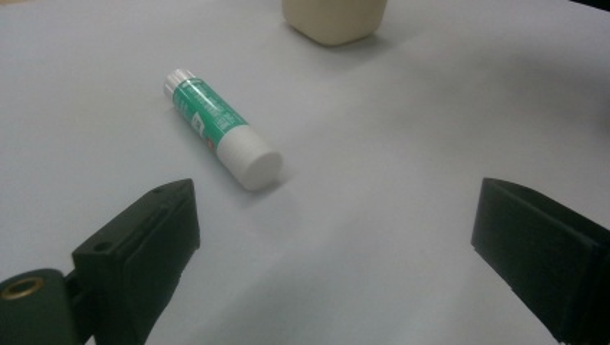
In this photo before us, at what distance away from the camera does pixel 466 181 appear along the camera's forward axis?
191mm

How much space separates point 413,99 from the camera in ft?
0.806

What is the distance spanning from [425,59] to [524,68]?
0.329 feet

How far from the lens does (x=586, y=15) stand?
0.418m

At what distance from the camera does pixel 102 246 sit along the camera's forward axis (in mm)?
57

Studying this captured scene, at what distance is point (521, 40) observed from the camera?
0.344m

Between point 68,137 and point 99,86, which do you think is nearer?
point 68,137

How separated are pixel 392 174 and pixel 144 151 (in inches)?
5.84

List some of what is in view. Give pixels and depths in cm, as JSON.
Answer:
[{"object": "white table", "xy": [403, 144], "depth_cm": 20.8}]

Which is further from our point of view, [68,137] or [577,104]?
[577,104]

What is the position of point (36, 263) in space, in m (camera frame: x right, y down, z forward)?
(-0.117, 0.040, 0.135)

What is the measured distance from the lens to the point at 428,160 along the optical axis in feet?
0.658

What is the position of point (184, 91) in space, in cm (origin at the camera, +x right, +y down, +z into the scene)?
(-7.3, -5.0, 18.9)

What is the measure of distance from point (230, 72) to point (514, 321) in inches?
9.37

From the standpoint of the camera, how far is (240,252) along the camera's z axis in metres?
0.147

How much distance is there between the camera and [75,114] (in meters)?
0.200

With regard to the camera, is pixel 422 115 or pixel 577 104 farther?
pixel 577 104

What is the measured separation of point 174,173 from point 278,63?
0.138 m
